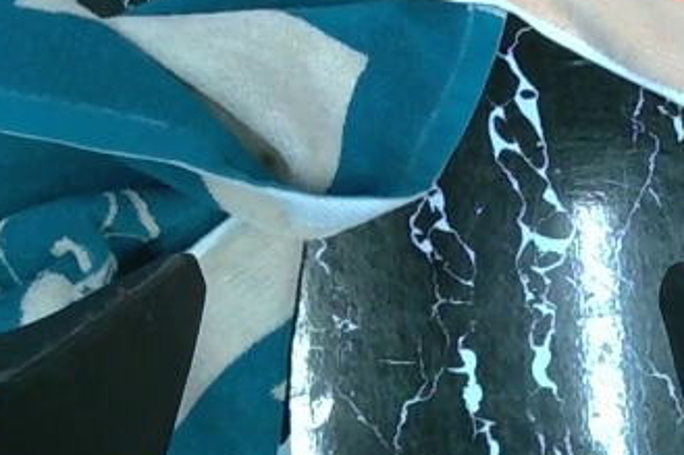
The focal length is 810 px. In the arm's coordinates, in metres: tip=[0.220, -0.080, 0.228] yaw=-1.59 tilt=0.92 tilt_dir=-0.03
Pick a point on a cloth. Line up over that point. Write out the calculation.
Cloth: at (46, 148)
Where the gripper would land: (433, 245)
Gap right in the picture ≈ -0.161 m
Gap up in the picture ≈ 0.040 m
Picture right, in the arm's axes = (cos(yaw), sin(yaw)) = (cos(-1.59), sin(-1.59)) = (-0.019, -1.000)
Picture up, in the arm's axes = (-sin(yaw), cos(yaw)) = (1.000, -0.019)
Move = gap right × picture right + gap up × picture up = -0.161 × (-0.019, -1.000) + 0.040 × (1.000, -0.019) = (0.043, 0.160) m
Goal = tip + move = (0.220, -0.080) + (0.043, 0.160) = (0.263, 0.080) m
Length of the move = √(0.043² + 0.160²) = 0.166 m
Already lined up (within 0.02 m)? 0.166 ≥ 0.02, so no
